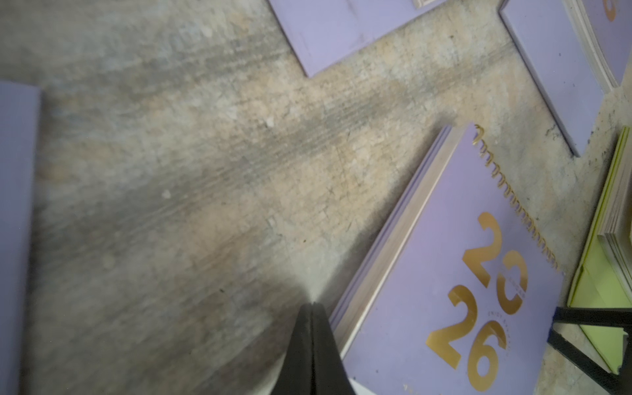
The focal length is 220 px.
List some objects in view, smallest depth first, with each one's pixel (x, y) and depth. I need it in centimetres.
- purple cardboard sheet: [321, 33]; 9.7 cm
- purple cardboard sheet: [430, 288]; 10.6 cm
- purple cardboard sheet: [543, 33]; 17.1 cm

